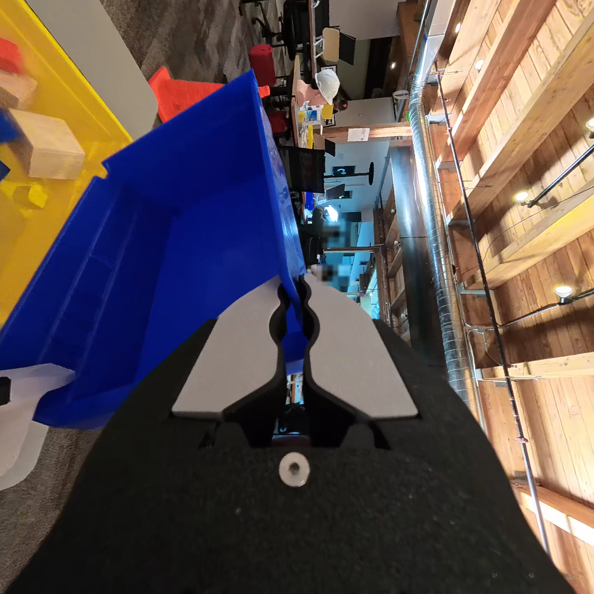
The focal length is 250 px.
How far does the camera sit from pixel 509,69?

3212mm

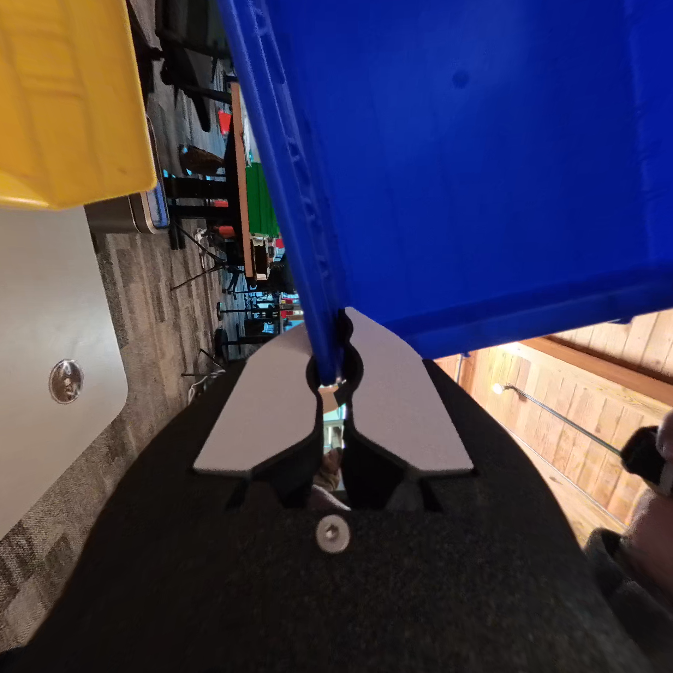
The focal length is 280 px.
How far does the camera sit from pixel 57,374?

219mm

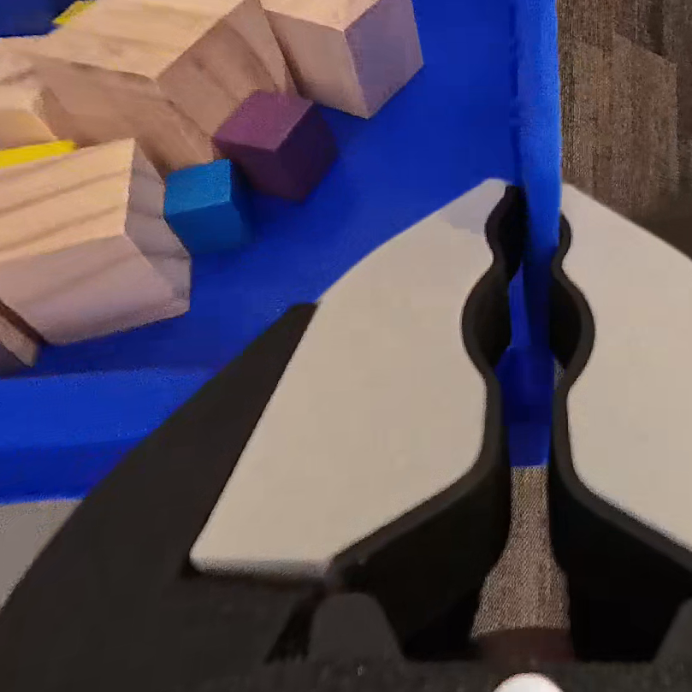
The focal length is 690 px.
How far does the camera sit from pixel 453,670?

56mm

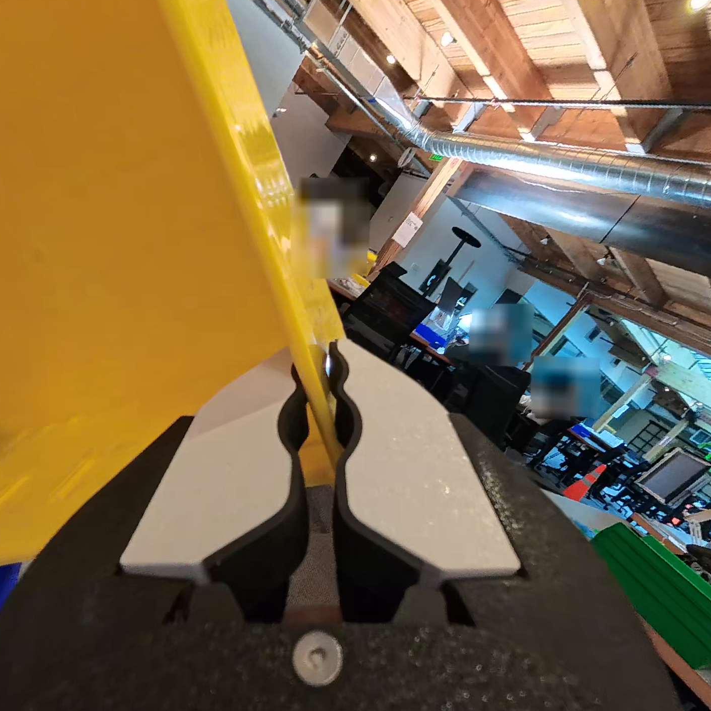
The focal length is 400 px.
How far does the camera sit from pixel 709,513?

1978mm

